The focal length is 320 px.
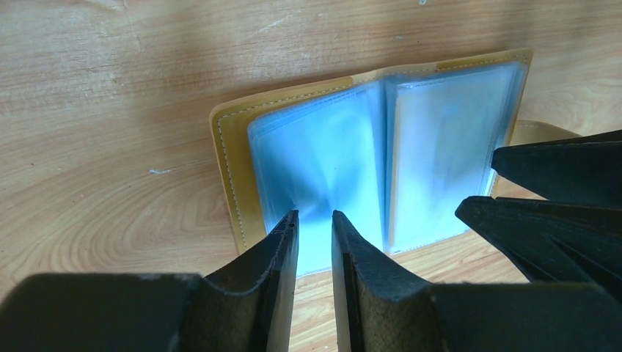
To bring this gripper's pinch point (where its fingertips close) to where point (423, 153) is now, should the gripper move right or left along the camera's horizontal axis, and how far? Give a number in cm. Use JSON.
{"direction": "right", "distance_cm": 5.3}

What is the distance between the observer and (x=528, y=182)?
0.159 meters

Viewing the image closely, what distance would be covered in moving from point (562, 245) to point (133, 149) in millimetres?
164

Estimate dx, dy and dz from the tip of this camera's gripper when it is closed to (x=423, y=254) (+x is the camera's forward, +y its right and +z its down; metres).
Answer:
(0.067, 0.075, 0.034)

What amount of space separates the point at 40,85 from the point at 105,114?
0.018 metres

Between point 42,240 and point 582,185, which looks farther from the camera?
point 582,185

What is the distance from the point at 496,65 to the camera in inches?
5.93

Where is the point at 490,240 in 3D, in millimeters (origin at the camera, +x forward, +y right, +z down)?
(147, 81, 29)

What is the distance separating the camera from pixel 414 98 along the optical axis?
5.34 inches

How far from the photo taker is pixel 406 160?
15.0cm

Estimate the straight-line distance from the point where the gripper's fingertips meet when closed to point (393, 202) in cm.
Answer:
4.2

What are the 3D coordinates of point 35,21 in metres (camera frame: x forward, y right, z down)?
(0.089, -0.079, -0.045)

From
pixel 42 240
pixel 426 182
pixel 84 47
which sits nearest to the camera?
pixel 84 47

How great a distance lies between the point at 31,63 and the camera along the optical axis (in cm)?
9.3

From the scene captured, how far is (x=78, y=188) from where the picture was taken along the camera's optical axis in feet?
0.371

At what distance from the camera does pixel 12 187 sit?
0.105 meters

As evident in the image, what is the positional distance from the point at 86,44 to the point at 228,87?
44 millimetres

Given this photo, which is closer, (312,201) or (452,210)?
(312,201)

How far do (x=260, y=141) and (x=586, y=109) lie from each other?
222 millimetres

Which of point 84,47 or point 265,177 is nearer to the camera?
point 84,47

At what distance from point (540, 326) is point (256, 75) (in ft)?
0.368

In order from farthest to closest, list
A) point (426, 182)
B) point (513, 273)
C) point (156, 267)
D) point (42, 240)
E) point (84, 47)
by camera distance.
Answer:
1. point (513, 273)
2. point (426, 182)
3. point (156, 267)
4. point (42, 240)
5. point (84, 47)

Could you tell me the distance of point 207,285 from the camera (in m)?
0.034

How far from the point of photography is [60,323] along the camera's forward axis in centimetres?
3.0

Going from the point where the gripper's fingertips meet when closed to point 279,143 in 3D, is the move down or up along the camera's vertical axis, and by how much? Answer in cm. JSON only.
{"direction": "up", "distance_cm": 3.2}

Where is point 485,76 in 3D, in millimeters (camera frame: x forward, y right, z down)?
(146, 78, -48)

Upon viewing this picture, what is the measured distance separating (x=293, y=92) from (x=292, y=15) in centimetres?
2.7
